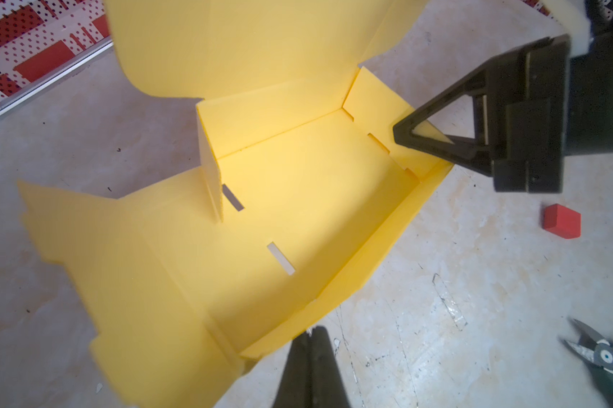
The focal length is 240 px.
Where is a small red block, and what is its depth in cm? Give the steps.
Location: (560, 219)
Endpoints: (557, 234), (568, 208)
Span in pixels = √((568 - 557)² + (234 - 208)²) = 28 px
True span ≈ 3.4 cm
Distance = focal length × true span / span in pixels = 240 × 3.4 / 28 = 29.1 cm
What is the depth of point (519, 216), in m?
0.304
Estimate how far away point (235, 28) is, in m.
0.099
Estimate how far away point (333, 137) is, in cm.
21.3
